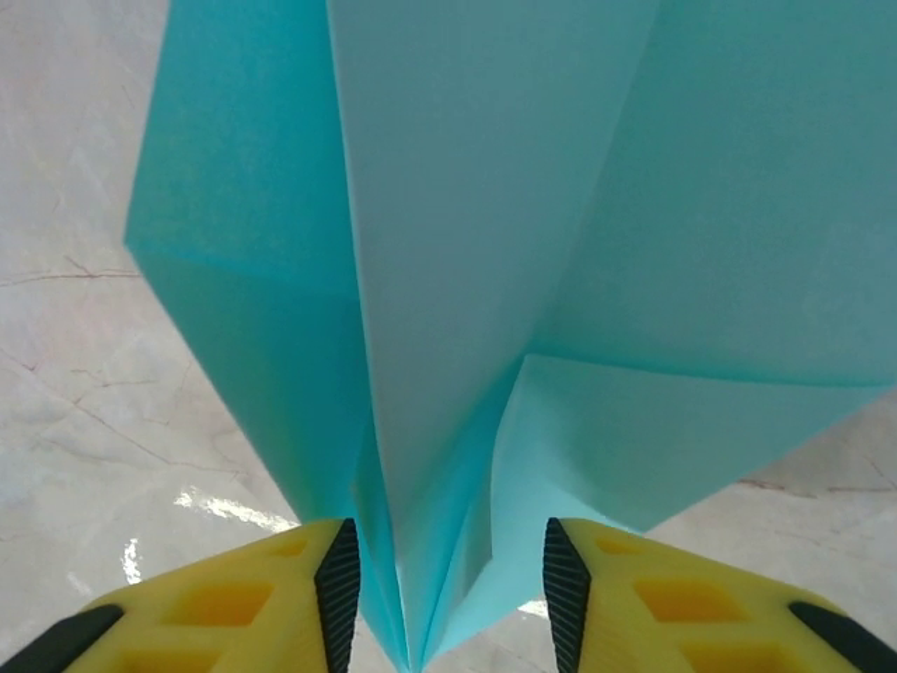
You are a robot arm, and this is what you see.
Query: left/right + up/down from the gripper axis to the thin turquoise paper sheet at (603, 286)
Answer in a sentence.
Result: You'd move 2.6 cm to the right and 3.8 cm up.
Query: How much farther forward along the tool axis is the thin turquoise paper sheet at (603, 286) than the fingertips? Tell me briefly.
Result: The thin turquoise paper sheet at (603, 286): 2.2 cm.
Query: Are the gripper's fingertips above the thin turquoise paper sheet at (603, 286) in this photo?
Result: No.
